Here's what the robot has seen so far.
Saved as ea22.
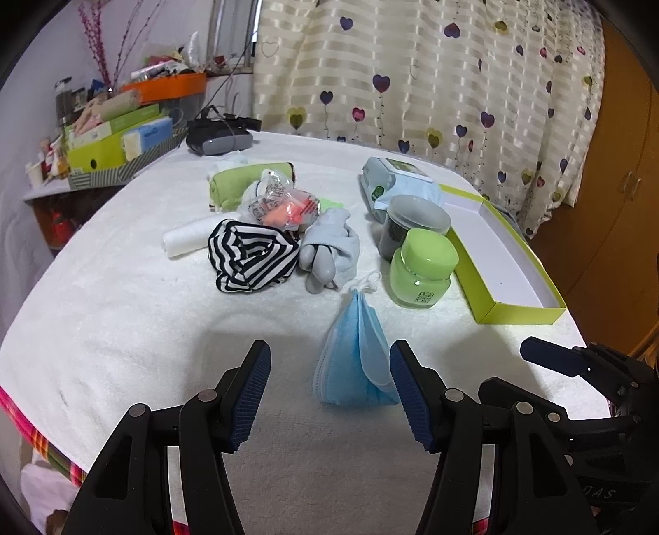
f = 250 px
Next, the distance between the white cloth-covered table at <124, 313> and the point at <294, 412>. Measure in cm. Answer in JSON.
{"estimate_cm": 17.1}
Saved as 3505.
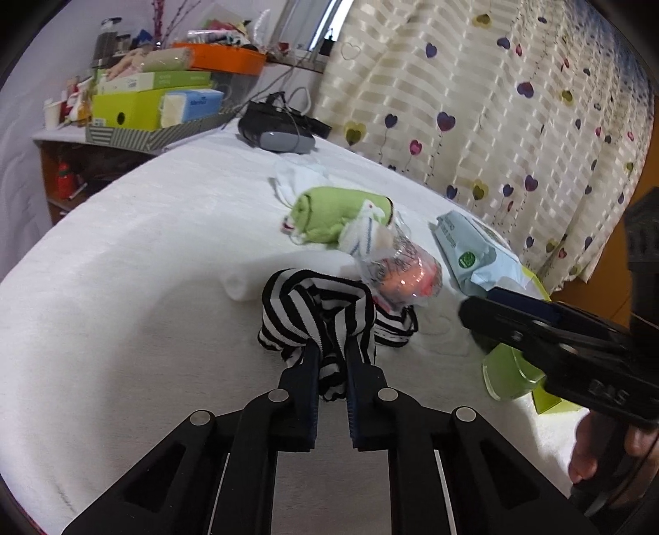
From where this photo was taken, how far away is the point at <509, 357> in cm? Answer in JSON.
{"estimate_cm": 16.8}
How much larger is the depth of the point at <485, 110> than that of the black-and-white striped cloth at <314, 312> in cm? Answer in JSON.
{"estimate_cm": 39.2}
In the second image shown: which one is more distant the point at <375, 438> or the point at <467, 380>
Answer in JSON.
{"estimate": "point at <467, 380>"}
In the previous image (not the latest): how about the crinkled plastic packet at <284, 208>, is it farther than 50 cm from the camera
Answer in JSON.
{"estimate": false}
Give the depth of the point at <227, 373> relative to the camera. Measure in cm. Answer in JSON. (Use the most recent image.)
{"estimate_cm": 12.7}
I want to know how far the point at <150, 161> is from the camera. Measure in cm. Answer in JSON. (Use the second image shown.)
{"estimate_cm": 25.6}
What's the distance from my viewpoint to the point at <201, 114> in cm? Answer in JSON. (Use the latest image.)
{"estimate_cm": 37.9}
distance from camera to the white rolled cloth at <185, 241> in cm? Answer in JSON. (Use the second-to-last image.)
{"estimate_cm": 21.4}
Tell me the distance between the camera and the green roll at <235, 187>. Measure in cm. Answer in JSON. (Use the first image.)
{"estimate_cm": 26.9}
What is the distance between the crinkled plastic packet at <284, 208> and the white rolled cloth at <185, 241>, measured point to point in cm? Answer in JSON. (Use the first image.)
{"estimate_cm": 10.1}
